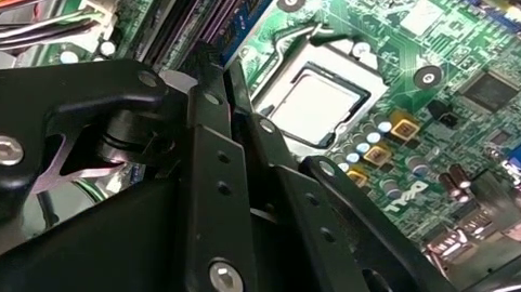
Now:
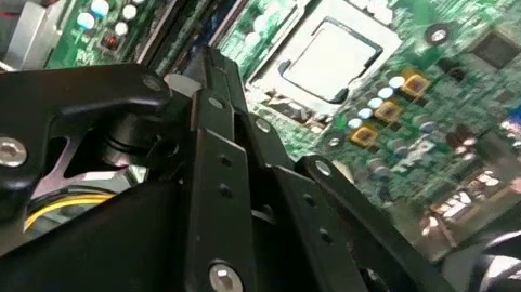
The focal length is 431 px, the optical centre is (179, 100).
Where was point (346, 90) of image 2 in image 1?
[332, 134]
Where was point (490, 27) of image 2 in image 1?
[483, 70]
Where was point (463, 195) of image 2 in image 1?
[460, 234]
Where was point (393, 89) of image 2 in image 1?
[382, 133]
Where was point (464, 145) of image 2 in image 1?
[459, 188]
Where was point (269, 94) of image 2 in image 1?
hidden
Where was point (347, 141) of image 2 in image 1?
hidden
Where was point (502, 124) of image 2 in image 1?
[499, 165]
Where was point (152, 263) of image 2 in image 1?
on the gripper
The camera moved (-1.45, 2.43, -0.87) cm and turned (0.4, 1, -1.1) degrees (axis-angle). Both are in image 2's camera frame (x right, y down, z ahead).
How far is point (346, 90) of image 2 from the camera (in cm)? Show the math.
Match in image 1: (332, 134)
Lens distortion: small
Without the rotation = (332, 134) rotated by (-0.4, -1, 1.1) degrees = (323, 140)
Disparity in y = 140 - 90 = 50 px
Pixels from centre = 140 - 100 = 40 px
Depth = (focal length * move down - pixels from centre * move ahead) / disparity = (431 * 2.43 - 40 * (-0.87)) / 50 = (1047.33 - (-34.8)) / 50 = 1082.13 / 50 = 21.6 cm
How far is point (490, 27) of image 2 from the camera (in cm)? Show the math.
Match in image 1: (483, 70)
Lens distortion: small
Without the rotation = (483, 70) rotated by (-0.4, -1, 1.1) degrees = (472, 79)
Disparity in y = 79 - 27 = 52 px
Pixels from centre = 79 - 100 = -21 px
Depth = (focal length * move down - pixels from centre * move ahead) / disparity = (431 * 2.43 - (-21) * (-0.87)) / 52 = (1047.33 - 18.27) / 52 = 1029.06 / 52 = 19.8 cm
